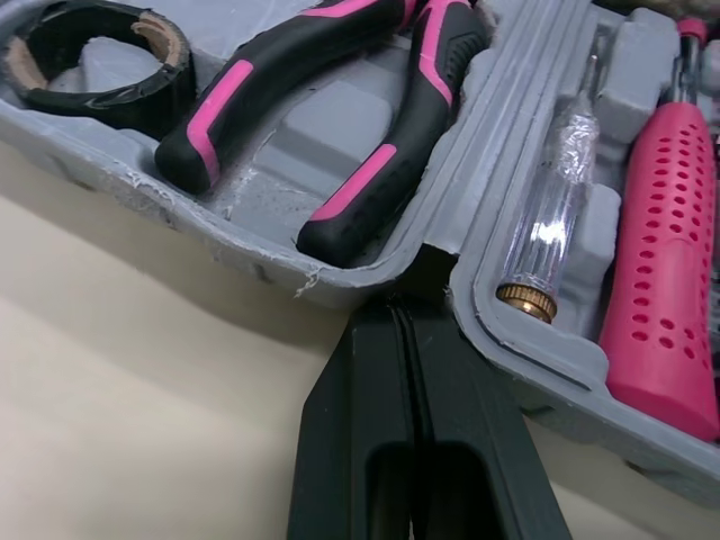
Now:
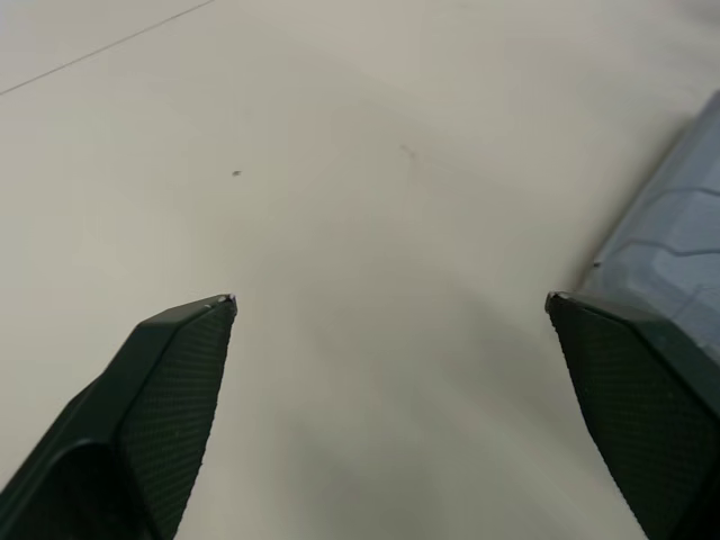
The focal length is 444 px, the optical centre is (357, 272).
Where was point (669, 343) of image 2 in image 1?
on the gripper
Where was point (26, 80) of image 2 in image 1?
out of view
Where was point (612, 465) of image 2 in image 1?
on the gripper
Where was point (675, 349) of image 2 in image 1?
on the gripper
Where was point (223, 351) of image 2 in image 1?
on the gripper
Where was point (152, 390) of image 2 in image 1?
on the gripper
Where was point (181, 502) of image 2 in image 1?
on the gripper
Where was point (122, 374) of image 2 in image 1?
on the gripper
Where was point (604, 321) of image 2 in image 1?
on the gripper
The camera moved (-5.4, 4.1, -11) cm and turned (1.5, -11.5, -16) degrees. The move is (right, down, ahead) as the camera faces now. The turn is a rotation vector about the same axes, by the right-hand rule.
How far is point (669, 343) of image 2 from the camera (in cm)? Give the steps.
Match in image 1: it moves with the camera, so can't triangulate
Depth by eye ~ 6.7 cm
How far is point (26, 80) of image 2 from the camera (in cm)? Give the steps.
Match in image 1: out of view, so can't triangulate
Depth by eye ~ 25.3 cm
